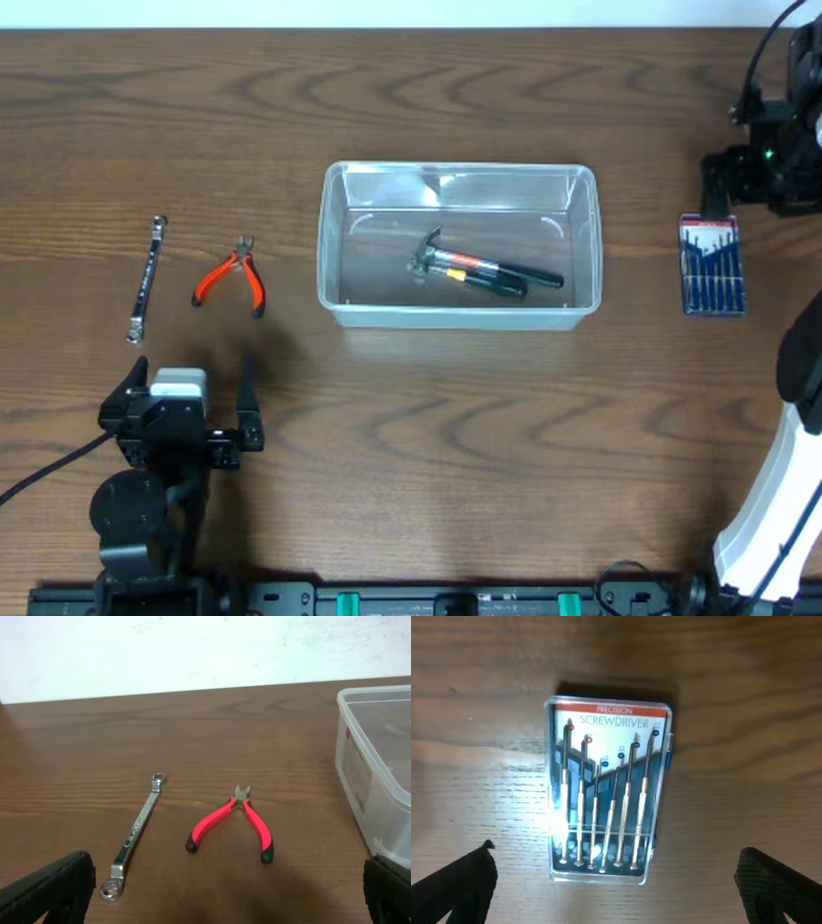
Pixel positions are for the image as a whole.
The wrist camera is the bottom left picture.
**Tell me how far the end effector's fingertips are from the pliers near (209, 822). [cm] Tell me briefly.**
My estimate: 20.3 cm.

